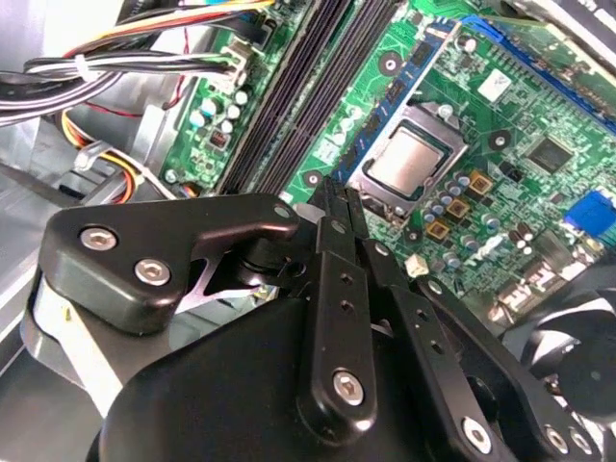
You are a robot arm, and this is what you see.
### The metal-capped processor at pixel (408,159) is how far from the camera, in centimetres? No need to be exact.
about 21 centimetres

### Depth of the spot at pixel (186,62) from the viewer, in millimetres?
about 155 millimetres

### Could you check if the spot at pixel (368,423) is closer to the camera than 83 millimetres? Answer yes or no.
yes

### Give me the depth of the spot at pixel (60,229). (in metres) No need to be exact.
about 0.07 metres

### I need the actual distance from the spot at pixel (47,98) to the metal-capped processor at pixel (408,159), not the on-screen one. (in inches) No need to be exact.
about 7 inches

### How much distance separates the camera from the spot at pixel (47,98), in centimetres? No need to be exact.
about 15 centimetres

